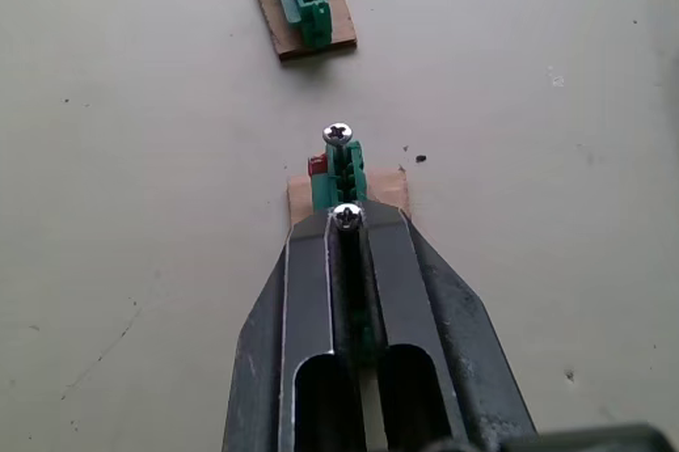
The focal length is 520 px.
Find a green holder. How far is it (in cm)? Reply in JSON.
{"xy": [340, 174], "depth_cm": 10.7}
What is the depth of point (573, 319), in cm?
10.7
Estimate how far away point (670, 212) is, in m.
0.121
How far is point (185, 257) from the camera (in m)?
0.121
